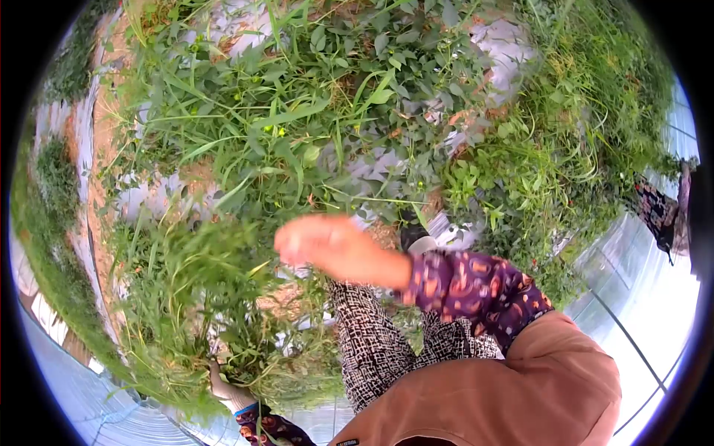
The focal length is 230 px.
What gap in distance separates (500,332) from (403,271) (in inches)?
6.18

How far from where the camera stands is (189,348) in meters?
0.34

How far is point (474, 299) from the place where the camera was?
0.26m

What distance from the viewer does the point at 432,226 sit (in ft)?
3.37

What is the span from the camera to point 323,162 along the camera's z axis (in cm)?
76.7

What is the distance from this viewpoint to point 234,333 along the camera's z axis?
427 mm

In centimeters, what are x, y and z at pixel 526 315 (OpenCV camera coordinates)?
(20.5, 11.1, 20.6)

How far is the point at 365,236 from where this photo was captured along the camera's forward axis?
0.25 meters

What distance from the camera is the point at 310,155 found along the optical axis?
45.9cm

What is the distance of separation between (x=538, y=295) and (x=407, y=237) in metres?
0.69

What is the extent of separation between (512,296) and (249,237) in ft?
1.75

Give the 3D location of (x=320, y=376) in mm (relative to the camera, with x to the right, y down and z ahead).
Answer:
(-319, 1283, 1606)

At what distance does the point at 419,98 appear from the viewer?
61.7 centimetres

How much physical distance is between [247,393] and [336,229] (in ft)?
1.44

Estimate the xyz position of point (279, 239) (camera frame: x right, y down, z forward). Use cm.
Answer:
(-9.6, 1.9, 26.5)

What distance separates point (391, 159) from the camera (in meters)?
0.77
